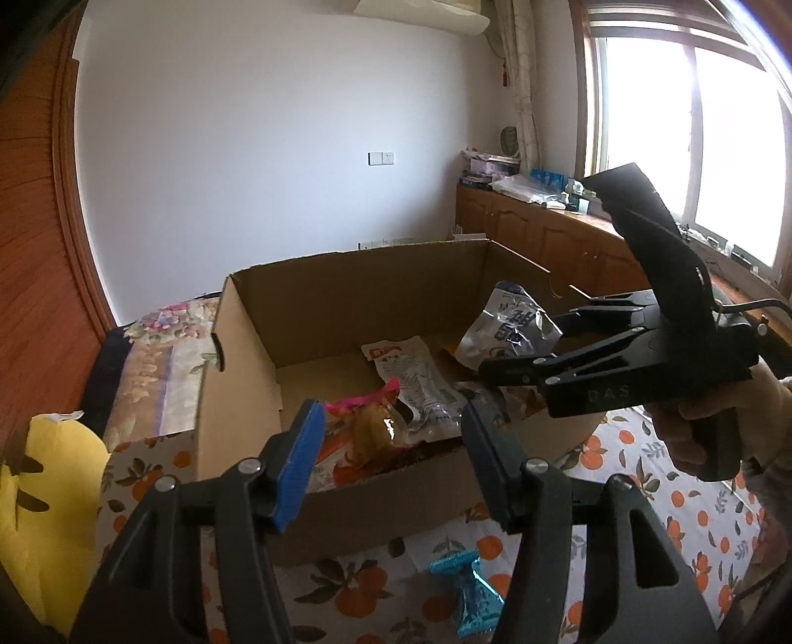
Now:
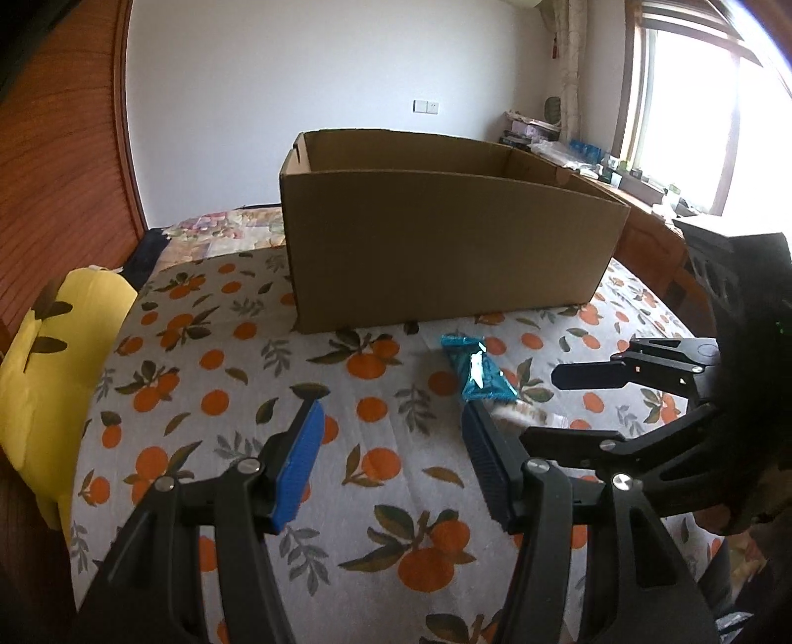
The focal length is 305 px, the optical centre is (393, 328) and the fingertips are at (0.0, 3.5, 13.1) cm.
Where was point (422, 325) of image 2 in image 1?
[408, 541]
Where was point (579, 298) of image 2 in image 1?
[579, 439]
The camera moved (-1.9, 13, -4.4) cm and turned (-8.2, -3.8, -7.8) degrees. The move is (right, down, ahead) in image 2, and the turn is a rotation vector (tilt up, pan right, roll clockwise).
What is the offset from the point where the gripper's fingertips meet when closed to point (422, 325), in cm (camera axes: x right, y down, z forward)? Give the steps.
Same point in image 1: (408, 541)
Lens distortion: too large to triangulate
Depth by eye ≈ 24.5 cm
Right of the camera = (x - centre x) · depth / focal length = (422 - 393) · 24.5 / 305 = 2.3 cm
Down from the camera = (y - centre y) · depth / focal length = (325 - 328) · 24.5 / 305 = -0.2 cm
Offset = (right, down, depth) - fingertips = (2.3, -0.2, 24.5) - (0.0, 3.5, 13.1) = (2.3, -3.7, 11.4) cm
Between the fingers? no
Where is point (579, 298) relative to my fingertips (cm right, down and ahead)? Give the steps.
Same point in image 1: (579, 439)
Lens distortion: too large to triangulate
Depth by eye ≈ 28.2 cm
Right of the camera ≈ 19.9 cm
Down from the camera ≈ -3.3 cm
Offset = (right, down, depth) - fingertips = (19.9, -3.3, 28.2) - (0.0, 3.5, 13.1) = (19.9, -6.8, 15.1) cm
Between the fingers? no
